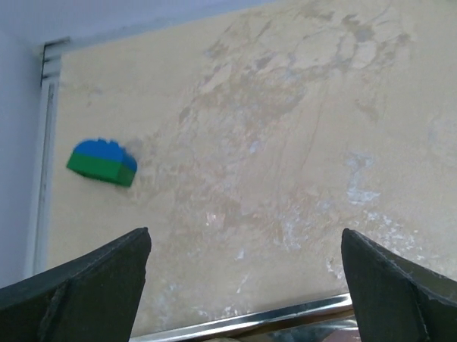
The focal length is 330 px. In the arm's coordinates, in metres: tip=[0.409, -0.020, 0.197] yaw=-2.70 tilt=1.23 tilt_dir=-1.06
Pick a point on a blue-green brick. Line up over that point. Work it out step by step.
Blue-green brick: at (101, 162)
Going straight down, the gripper lands at: (284, 277)
Error right in the picture ≈ -0.188 m
Error up in the picture ≈ 0.115 m
Picture right, in the arm's axes = (cos(yaw), sin(yaw)) = (cos(-2.70), sin(-2.70)) = (-0.904, -0.427)
Picture up, in the arm's axes = (-sin(yaw), cos(yaw)) = (0.427, -0.904)
Move = error right * picture right + error up * picture up = -0.188 * (-0.904, -0.427) + 0.115 * (0.427, -0.904) = (0.219, -0.024) m
Goal = tip + move = (0.409, -0.020) + (0.219, -0.024) = (0.628, -0.044) m
Distance to move = sqrt(0.219^2 + (-0.024)^2) = 0.220 m
Lined up to begin with (within 0.02 m)? 0.220 >= 0.02, so no
